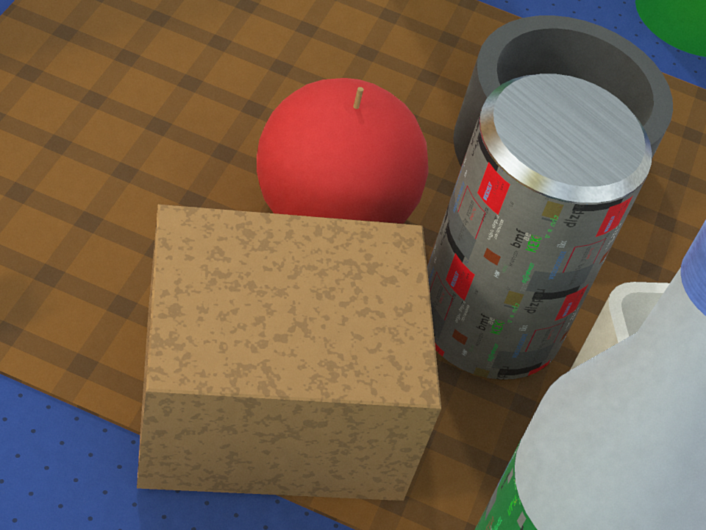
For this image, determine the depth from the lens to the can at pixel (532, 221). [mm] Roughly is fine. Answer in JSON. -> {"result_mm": 483}
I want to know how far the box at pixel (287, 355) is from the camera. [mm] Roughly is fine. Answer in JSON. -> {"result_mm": 469}
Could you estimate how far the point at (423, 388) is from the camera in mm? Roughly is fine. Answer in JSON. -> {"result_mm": 471}
